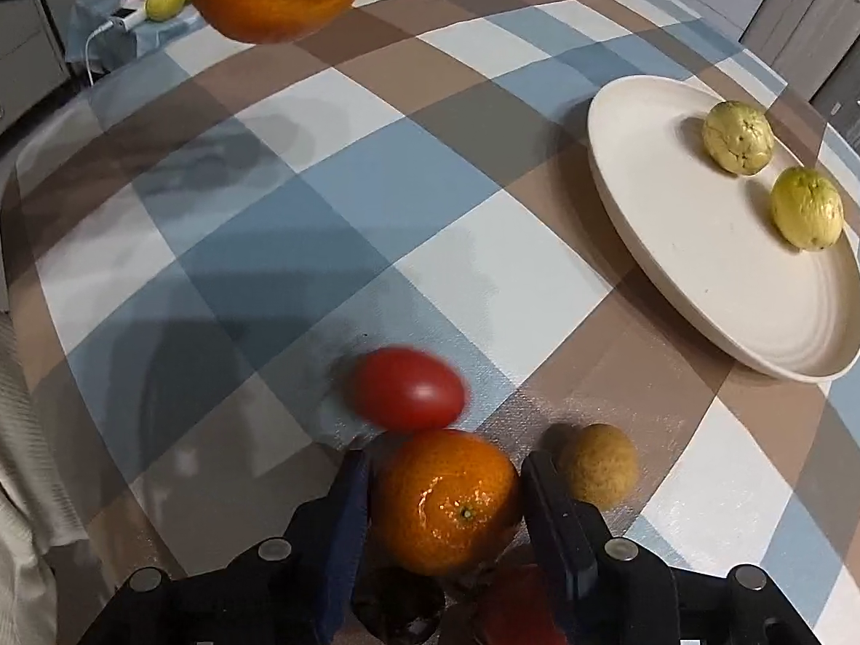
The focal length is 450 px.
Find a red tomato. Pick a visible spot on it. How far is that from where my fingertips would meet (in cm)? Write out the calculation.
Where the fingertips would meet: pixel (449, 479), depth: about 12.9 cm
Red tomato: pixel (407, 397), depth: about 12.0 cm
Ahead = object depth - fingertip depth = 12.0 - 12.9 = -0.9 cm
Right of the fingertips: about -1.1 cm
Down from the fingertips: about -2.6 cm
Total distance = sqrt(ahead^2 + right^2 + down^2) = sqrt((-0.9)^2 + (-1.1)^2 + (-2.6)^2) = 3.0 cm
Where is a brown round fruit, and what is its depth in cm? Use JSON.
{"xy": [596, 466], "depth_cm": 12.7}
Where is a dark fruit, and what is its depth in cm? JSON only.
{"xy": [400, 611], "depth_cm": 10.6}
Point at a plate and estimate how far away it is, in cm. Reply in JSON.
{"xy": [717, 262], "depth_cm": 19.8}
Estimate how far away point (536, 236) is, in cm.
18.9
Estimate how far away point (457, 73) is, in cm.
22.9
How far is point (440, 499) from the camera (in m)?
0.093
